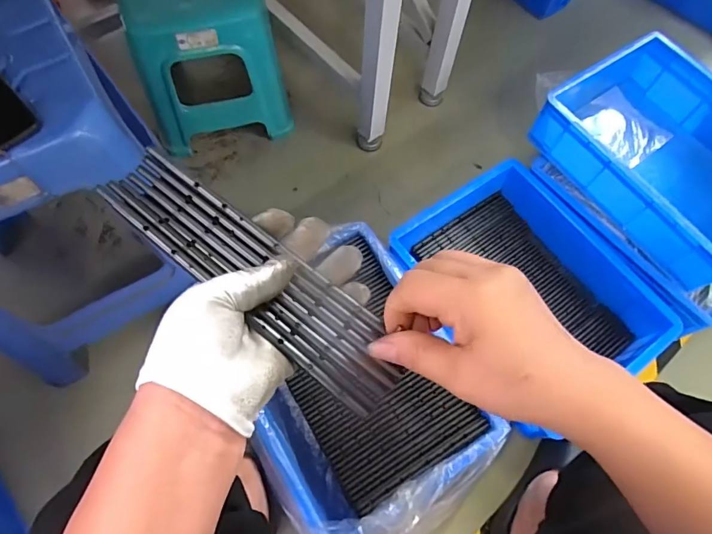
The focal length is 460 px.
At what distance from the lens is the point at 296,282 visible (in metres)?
0.301

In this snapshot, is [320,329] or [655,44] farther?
[655,44]

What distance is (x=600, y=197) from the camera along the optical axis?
0.828 m

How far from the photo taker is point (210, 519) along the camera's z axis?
243 millimetres

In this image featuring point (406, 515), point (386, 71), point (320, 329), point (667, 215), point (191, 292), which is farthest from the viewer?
point (386, 71)

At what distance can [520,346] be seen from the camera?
0.759 feet

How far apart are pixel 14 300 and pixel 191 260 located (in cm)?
66.2

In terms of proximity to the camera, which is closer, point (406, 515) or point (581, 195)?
point (406, 515)

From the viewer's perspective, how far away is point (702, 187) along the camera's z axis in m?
0.903

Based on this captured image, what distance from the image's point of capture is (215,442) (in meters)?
0.243

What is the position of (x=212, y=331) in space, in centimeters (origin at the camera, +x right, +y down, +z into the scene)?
(-7.7, 3.5, 24.7)

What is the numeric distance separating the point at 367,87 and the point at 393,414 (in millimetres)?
580

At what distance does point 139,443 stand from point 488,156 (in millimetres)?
928

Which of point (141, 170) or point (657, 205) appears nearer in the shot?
point (141, 170)

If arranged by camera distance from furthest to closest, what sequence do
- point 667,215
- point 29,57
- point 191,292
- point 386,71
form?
point 386,71
point 667,215
point 29,57
point 191,292

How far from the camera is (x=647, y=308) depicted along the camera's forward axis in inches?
30.70

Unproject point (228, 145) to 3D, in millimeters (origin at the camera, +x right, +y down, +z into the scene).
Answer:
(-273, -260, 977)

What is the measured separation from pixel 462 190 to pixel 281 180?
381mm

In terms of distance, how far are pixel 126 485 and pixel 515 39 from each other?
105.2cm

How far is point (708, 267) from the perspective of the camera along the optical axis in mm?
733

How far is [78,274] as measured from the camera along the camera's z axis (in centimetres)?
81.7

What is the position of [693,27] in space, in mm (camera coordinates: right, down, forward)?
(985, -700, 1338)

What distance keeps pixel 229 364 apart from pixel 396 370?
0.342ft
